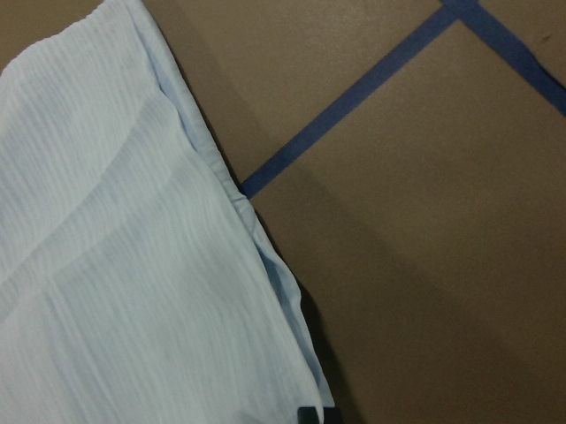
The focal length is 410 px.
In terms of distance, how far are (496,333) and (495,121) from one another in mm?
87

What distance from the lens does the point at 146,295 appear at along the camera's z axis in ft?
0.740

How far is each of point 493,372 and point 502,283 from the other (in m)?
0.035

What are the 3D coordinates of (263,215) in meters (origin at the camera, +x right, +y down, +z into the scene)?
(-0.011, 0.002, 0.210)

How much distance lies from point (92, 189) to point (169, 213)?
0.214ft

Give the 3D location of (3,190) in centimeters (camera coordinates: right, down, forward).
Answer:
(-20.6, -1.5, 29.8)

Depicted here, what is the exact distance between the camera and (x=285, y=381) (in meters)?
0.188

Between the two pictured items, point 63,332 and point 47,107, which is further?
point 47,107

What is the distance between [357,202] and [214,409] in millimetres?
123

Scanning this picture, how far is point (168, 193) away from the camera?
0.225 m

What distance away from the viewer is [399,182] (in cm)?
18.5

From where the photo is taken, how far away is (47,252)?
0.845ft

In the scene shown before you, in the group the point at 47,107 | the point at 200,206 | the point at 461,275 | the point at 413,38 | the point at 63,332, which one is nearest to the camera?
the point at 461,275

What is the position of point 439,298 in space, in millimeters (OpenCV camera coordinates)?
(65, 37, 173)

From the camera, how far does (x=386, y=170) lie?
18.8 cm

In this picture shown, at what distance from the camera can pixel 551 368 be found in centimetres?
15.4

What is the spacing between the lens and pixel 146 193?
0.766 ft

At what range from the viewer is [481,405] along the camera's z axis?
162 mm

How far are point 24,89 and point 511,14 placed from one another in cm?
31.5

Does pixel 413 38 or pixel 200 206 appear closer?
pixel 413 38

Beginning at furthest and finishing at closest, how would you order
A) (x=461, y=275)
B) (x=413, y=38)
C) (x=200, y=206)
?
(x=200, y=206), (x=413, y=38), (x=461, y=275)

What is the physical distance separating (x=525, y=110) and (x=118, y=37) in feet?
0.776
